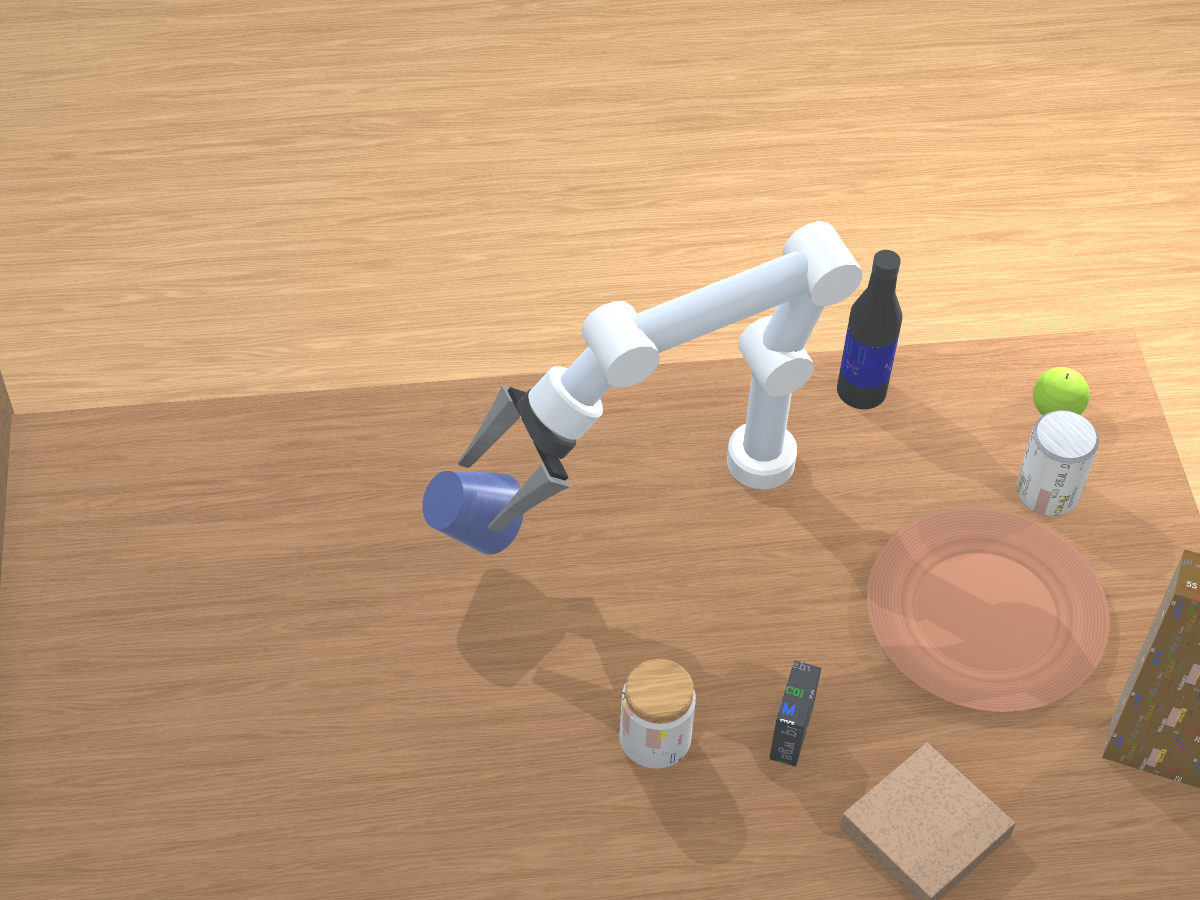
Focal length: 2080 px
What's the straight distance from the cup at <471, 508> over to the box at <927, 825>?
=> 2 feet
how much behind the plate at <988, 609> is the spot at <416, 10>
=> 5 feet
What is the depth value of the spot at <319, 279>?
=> 11 feet
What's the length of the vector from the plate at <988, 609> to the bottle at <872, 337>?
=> 1 foot
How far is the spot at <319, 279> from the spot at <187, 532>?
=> 4 feet
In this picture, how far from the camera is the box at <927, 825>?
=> 7 feet
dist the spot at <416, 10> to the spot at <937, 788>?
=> 7 feet
